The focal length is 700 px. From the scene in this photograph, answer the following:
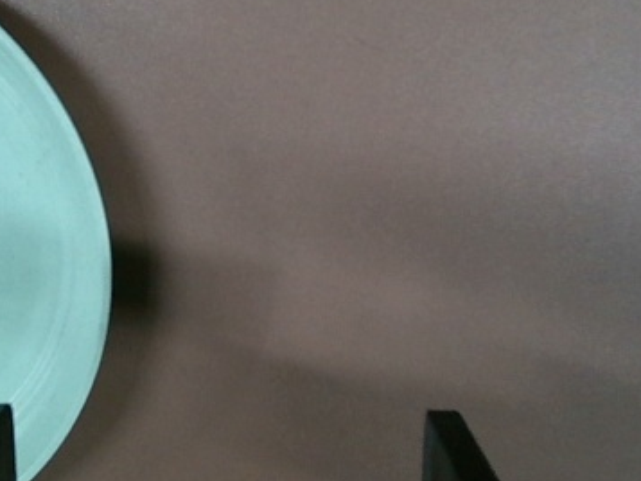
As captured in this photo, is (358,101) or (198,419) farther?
(198,419)

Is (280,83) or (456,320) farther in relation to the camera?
(456,320)

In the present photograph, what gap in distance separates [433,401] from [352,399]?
0.028m

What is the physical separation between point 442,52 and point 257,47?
6.0 cm

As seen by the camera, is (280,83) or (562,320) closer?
(280,83)

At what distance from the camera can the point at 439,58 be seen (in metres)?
0.224

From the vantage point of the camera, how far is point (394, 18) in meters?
0.220

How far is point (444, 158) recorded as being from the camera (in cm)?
23.1

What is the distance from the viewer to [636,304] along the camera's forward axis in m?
0.246

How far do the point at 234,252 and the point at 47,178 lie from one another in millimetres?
66

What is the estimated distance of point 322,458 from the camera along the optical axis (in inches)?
9.98

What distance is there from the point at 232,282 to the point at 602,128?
13.2 centimetres

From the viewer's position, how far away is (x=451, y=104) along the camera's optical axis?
22.8 centimetres

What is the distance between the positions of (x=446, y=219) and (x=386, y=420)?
0.242ft

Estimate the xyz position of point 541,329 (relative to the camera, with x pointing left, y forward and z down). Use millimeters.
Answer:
(-75, 246, 30)

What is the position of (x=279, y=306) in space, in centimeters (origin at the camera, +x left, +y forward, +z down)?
(1.4, 24.0, 2.2)

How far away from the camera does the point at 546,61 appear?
226 millimetres

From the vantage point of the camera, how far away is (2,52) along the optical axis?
197 millimetres

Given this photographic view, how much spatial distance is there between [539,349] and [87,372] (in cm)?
15.1

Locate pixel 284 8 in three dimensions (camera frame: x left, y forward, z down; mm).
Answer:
(11, 218, -75)

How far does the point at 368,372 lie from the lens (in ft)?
0.810
